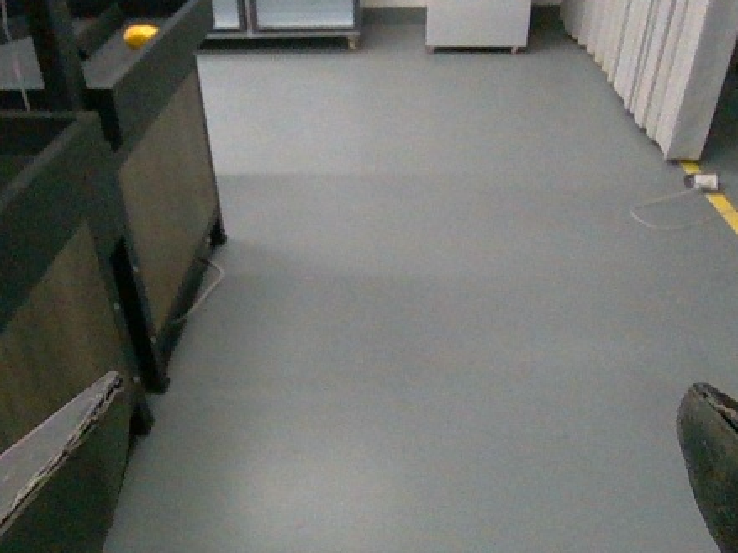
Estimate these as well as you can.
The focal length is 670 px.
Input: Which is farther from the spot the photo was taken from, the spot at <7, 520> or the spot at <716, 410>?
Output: The spot at <716, 410>.
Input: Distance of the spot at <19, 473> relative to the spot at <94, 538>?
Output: 1.9 cm.
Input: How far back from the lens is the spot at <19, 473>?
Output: 7.5 cm.
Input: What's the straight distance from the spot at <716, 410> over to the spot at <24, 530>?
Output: 8.8 cm.
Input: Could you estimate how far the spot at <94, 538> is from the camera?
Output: 8.9 cm.
